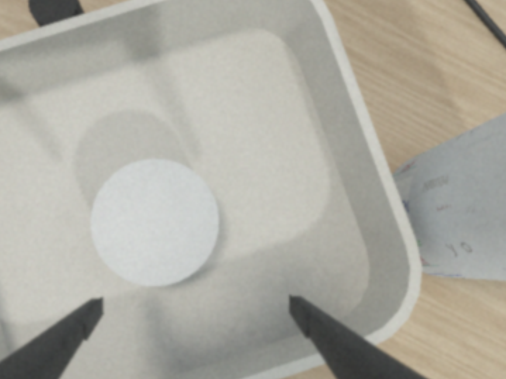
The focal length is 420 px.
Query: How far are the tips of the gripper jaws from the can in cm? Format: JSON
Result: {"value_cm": 10.4}
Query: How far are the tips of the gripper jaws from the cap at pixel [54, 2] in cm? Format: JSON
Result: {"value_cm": 16.0}
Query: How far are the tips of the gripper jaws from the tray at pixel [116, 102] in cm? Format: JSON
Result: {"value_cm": 12.9}
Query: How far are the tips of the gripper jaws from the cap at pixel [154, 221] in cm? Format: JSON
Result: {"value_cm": 5.2}
